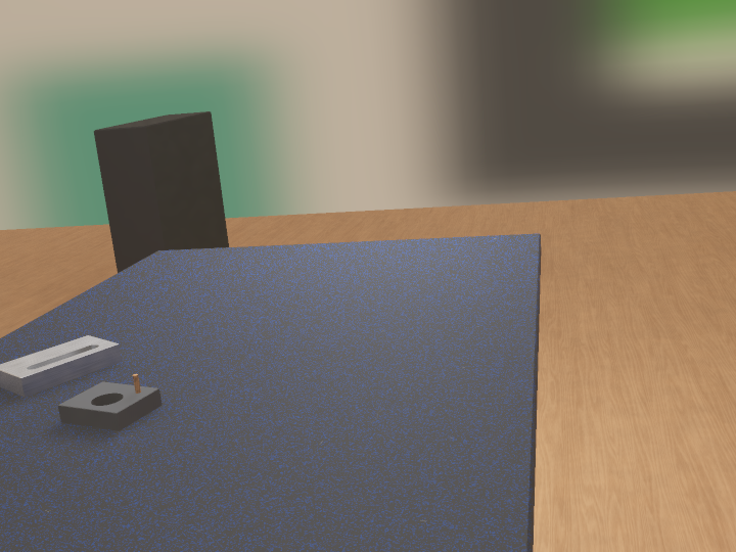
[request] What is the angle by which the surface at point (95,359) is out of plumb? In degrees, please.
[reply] 1 deg
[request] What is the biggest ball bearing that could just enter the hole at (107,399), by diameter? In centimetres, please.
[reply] 2.9 cm
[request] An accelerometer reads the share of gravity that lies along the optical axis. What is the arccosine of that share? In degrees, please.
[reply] 75 deg
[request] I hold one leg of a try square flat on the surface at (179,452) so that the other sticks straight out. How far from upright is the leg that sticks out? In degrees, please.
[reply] 0 deg
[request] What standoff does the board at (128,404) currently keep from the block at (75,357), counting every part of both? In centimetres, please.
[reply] 7.9 cm
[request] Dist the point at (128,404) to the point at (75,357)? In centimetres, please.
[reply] 16.3 cm
